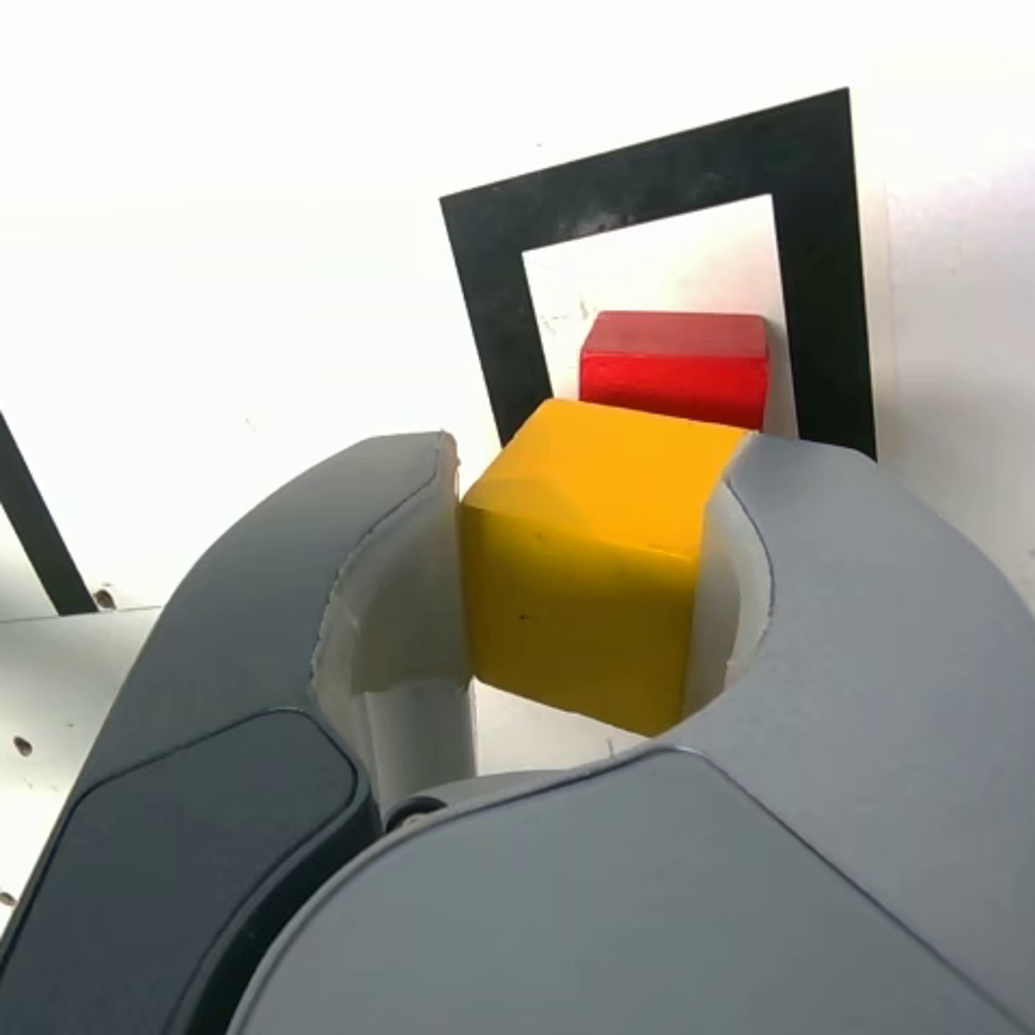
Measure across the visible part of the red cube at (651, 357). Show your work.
Actual size ≈ 4.0 cm
Edge pixels: (581, 347), (771, 374)
Apparent size = √((771 - 581)² + (374 - 347)²) = 192 px
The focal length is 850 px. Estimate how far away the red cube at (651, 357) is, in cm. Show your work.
Depth = focal length × actual size / apparent size = 850 × 4.0 / 192 = 17.7 cm
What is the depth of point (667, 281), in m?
0.212
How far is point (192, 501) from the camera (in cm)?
28.1
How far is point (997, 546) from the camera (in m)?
0.218
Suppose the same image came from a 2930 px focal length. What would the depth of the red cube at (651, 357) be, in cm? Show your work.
Depth = focal length × actual size / apparent size = 2930 × 4.0 / 192 = 61.0 cm
